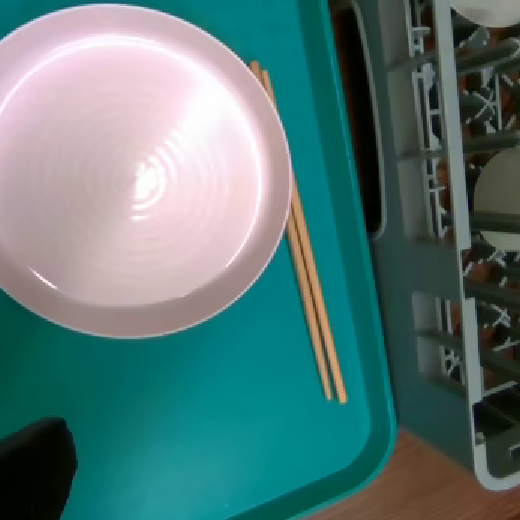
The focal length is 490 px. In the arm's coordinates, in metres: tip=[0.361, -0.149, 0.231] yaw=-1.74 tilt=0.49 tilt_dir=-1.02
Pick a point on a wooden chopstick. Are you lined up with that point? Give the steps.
Wooden chopstick: pixel (300, 245)
Where the gripper would land: (171, 275)
Error right in the picture ≈ 0.087 m
Error up in the picture ≈ 0.017 m
Picture right, in the arm's axes = (cos(yaw), sin(yaw)) = (cos(-1.74), sin(-1.74)) = (-0.168, -0.986)
Picture up, in the arm's axes = (-sin(yaw), cos(yaw)) = (0.986, -0.168)
Move = error right * picture right + error up * picture up = 0.087 * (-0.168, -0.986) + 0.017 * (0.986, -0.168) = (0.002, -0.089) m
Goal = tip + move = (0.361, -0.149) + (0.002, -0.089) = (0.363, -0.238) m
Length of the move = sqrt(0.002^2 + (-0.089)^2) = 0.089 m
Lined up (within 0.02 m)? 0.089 >= 0.02, so no
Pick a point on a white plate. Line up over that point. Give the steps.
White plate: pixel (120, 171)
Where the gripper would land: (171, 275)
Error right in the picture ≈ -0.027 m
Error up in the picture ≈ 0.063 m
Picture right, in the arm's axes = (cos(yaw), sin(yaw)) = (cos(-1.74), sin(-1.74)) = (-0.168, -0.986)
Picture up, in the arm's axes = (-sin(yaw), cos(yaw)) = (0.986, -0.168)
Move = error right * picture right + error up * picture up = -0.027 * (-0.168, -0.986) + 0.063 * (0.986, -0.168) = (0.067, 0.016) m
Goal = tip + move = (0.361, -0.149) + (0.067, 0.016) = (0.428, -0.133) m
Length of the move = sqrt(0.067^2 + 0.016^2) = 0.069 m
Lined up before the move (within 0.02 m)? 0.069 >= 0.02, so no
